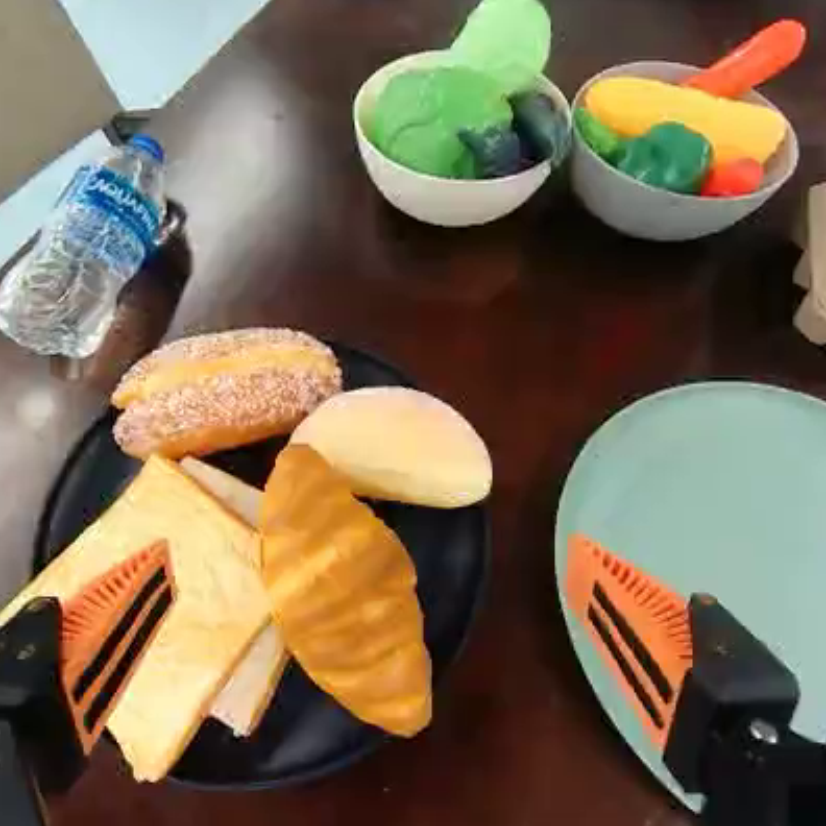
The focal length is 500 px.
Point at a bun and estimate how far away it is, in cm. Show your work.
Pixel: (405, 445)
Edges: (295, 431), (488, 457)
Size in the image = √((488 - 295)² + (457 - 431)²) = 195 px
Physical size ≈ 10.8 cm
Distance from the camera = focal length · physical size / size in the image = 500 · 10.8 / 195 = 27.7 cm
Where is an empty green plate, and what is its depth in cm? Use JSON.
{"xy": [822, 553], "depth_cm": 28.4}
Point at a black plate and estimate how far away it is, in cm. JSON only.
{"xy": [451, 549], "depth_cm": 28.5}
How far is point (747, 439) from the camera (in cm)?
31.5
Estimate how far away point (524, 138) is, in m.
0.355
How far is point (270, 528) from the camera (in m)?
0.234
